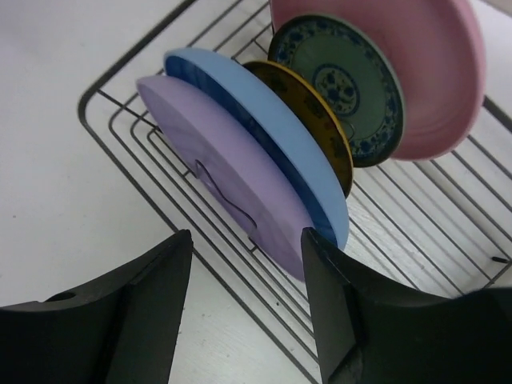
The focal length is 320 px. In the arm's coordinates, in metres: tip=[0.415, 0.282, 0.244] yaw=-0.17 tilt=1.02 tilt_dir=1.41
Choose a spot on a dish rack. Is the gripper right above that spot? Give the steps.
Dish rack: pixel (120, 156)
Spot straight below the gripper: (259, 238)
Gap right in the image ~ -0.160 m
Gap up in the image ~ 0.096 m
Image right, in the arm's axes = (cos(yaw), sin(yaw)) = (cos(-0.17), sin(-0.17)) = (0.986, -0.169)
Image up, in the arm's axes = (-sin(yaw), cos(yaw)) = (0.169, 0.986)
Move = gap right * image right + gap up * image up = -0.160 * (0.986, -0.169) + 0.096 * (0.169, 0.986) = (-0.142, 0.122) m
Goal = tip + move = (0.415, 0.282) + (-0.142, 0.122) = (0.273, 0.404) m
Length of the move = sqrt((-0.142)**2 + 0.122**2) = 0.187 m
Lined up (within 0.02 m)? 0.187 >= 0.02, so no
